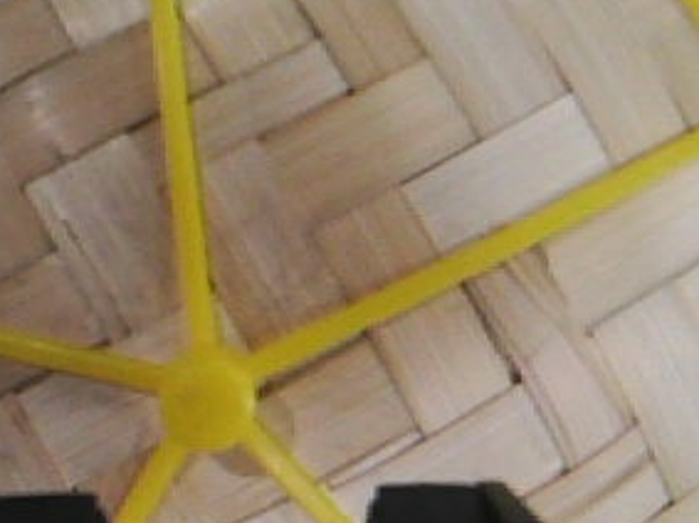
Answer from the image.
Query: How far is pixel column 423, row 324 from pixel column 122, row 228? Report lengths in centimeters. Number only.
Result: 4.8
Query: Checking: how far is the point at column 181, row 154 from my camera right now? Report lengths in centimeters. Number only.
Result: 17.9
Query: Estimate how far from the lens pixel column 423, row 324 is. Report lengths in centimeters. Number only.
Result: 18.5
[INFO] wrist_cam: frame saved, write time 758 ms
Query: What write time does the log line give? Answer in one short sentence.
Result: The log gives a write time of 758 ms.
Query: What's the as-the-crow-flies distance from the point at column 181, row 154 to pixel column 448, row 213? Report lengths in centimeters. Number only.
Result: 4.1
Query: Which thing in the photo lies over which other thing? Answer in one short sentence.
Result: The yellow spoked piece lies over the woven surface.
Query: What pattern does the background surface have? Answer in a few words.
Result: A criss-cross weave of flat strips
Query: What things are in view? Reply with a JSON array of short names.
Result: ["yellow piece with a round hub and spokes", "pale woven surface", "black gripper tips"]
